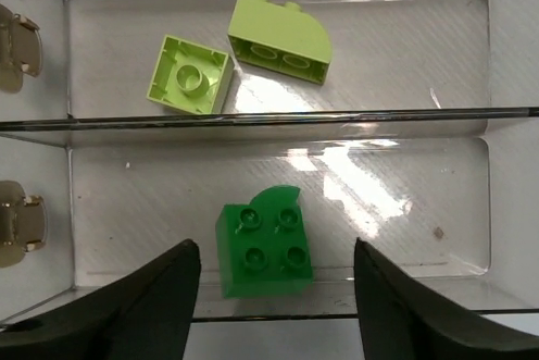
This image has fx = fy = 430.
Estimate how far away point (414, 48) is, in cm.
22.1
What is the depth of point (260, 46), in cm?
19.1
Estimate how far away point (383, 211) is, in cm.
22.4
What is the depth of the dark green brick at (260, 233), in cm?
18.5
